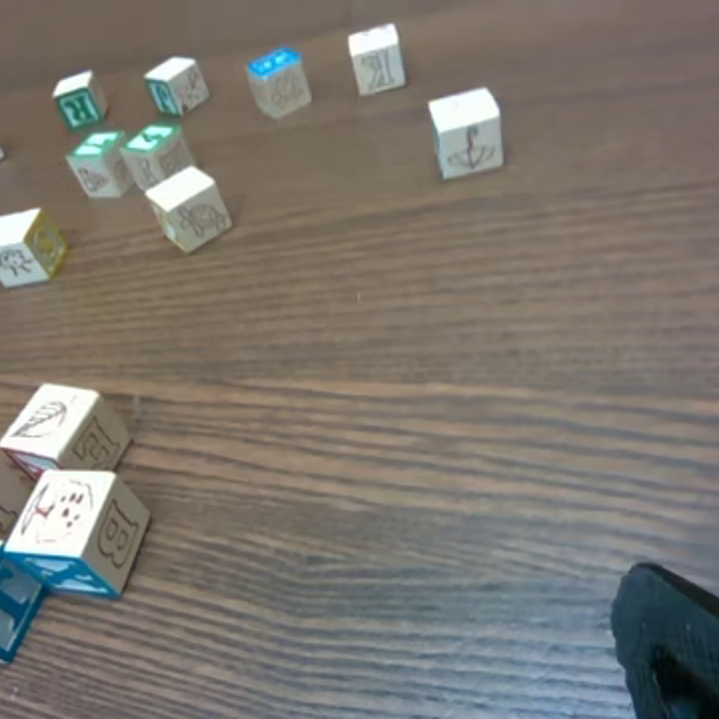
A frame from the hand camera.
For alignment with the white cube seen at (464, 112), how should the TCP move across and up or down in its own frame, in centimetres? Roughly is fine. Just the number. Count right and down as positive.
(8, -5)
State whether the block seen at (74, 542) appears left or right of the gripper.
left
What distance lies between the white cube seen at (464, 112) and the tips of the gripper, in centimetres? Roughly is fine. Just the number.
28
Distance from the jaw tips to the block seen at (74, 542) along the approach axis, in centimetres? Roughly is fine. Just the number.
9
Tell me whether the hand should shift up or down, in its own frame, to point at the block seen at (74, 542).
down
